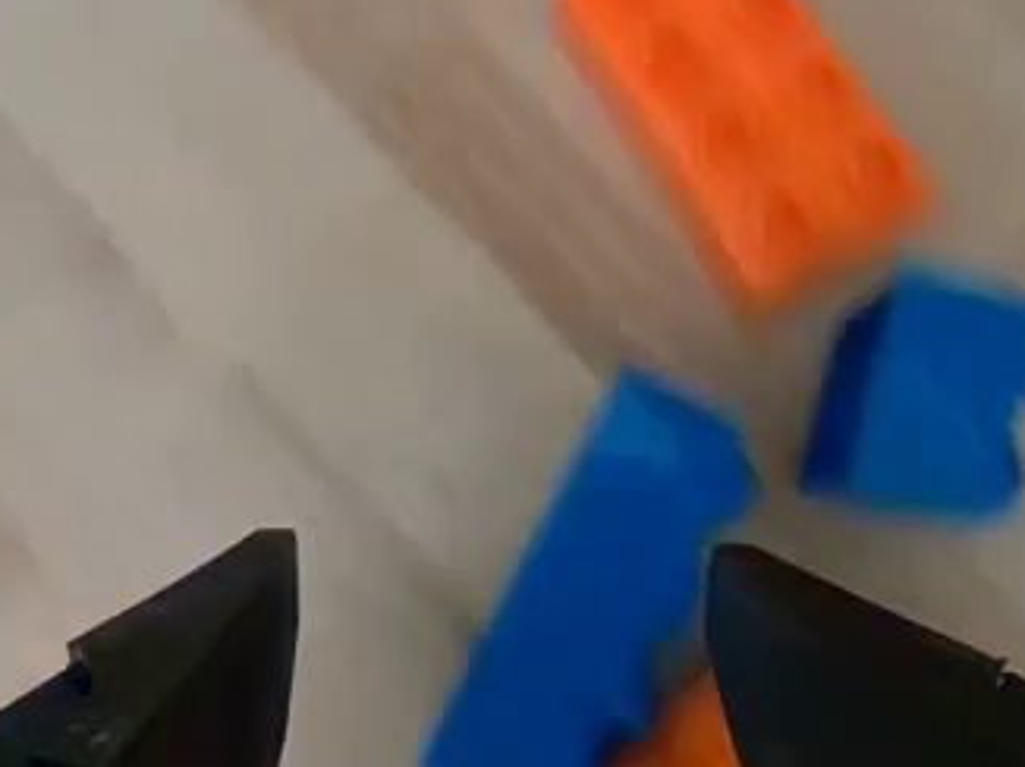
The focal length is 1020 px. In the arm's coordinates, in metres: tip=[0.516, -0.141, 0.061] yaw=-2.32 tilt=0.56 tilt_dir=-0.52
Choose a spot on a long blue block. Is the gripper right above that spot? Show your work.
Long blue block: at (583, 601)
Going straight down, the gripper lands at: (533, 593)
Offset right in the image: about 0.006 m
Offset up in the image: about -0.001 m
Image right, in the arm's axes = (cos(yaw), sin(yaw)) = (cos(-2.32), sin(-2.32)) = (-0.681, -0.732)
Image up, in the arm's axes = (-sin(yaw), cos(yaw)) = (0.732, -0.681)
Move = offset right * image right + offset up * image up = 0.006 * (-0.681, -0.732) + (-0.001) * (0.732, -0.681) = (-0.005, -0.004) m
New position = tip + move = (0.516, -0.141) + (-0.005, -0.004) = (0.511, -0.145) m
Length of the move = sqrt((-0.005)^2 + (-0.004)^2) = 0.006 m
Lined up (within 0.02 m)? 0.006 < 0.02, so yes
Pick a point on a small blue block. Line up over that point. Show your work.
Small blue block: at (932, 400)
Going straight down, the gripper lands at: (533, 593)
Offset right in the image: about 0.053 m
Offset up in the image: about 0.025 m
Image right, in the arm's axes = (cos(yaw), sin(yaw)) = (cos(-2.32), sin(-2.32)) = (-0.681, -0.732)
Image up, in the arm's axes = (-sin(yaw), cos(yaw)) = (0.732, -0.681)
Move = offset right * image right + offset up * image up = 0.053 * (-0.681, -0.732) + 0.025 * (0.732, -0.681) = (-0.018, -0.056) m
New position = tip + move = (0.516, -0.141) + (-0.018, -0.056) = (0.498, -0.197) m
Length of the move = sqrt((-0.018)^2 + (-0.056)^2) = 0.059 m
Already lined up (within 0.02 m)? 0.059 >= 0.02, so no
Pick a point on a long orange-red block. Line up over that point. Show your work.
Long orange-red block: at (740, 92)
Going straight down, the gripper lands at: (533, 593)
Offset right in the image: about 0.033 m
Offset up in the image: about 0.076 m
Image right, in the arm's axes = (cos(yaw), sin(yaw)) = (cos(-2.32), sin(-2.32)) = (-0.681, -0.732)
Image up, in the arm's axes = (-sin(yaw), cos(yaw)) = (0.732, -0.681)
Move = offset right * image right + offset up * image up = 0.033 * (-0.681, -0.732) + 0.076 * (0.732, -0.681) = (0.033, -0.076) m
New position = tip + move = (0.516, -0.141) + (0.033, -0.076) = (0.549, -0.217) m
Length of the move = sqrt(0.033^2 + (-0.076)^2) = 0.083 m
Already lined up (within 0.02 m)? 0.083 >= 0.02, so no
